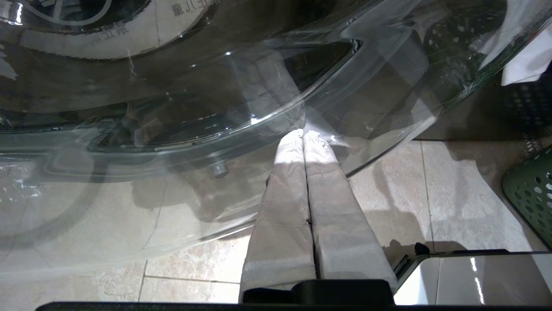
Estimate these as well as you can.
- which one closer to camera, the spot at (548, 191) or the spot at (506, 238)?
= spot at (548, 191)
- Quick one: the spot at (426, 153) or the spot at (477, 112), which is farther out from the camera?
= spot at (426, 153)
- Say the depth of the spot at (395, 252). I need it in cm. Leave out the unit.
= 66.9
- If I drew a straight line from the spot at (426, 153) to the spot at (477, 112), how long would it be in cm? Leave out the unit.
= 17.6
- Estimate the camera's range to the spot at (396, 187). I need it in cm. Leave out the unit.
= 73.0
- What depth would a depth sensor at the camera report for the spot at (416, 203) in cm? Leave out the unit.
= 71.3
